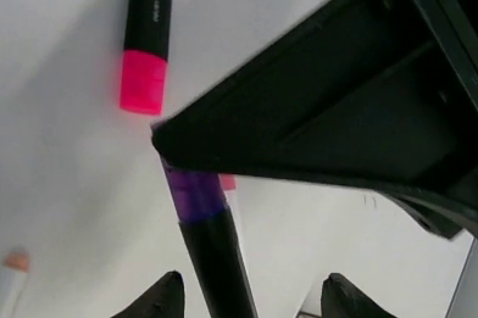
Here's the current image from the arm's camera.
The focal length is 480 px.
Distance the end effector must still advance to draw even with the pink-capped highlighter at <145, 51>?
16.8 centimetres.
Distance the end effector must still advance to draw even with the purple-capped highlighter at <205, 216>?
1.0 centimetres.
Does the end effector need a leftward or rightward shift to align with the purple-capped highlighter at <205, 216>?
Left.
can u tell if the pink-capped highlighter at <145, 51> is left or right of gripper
Left.
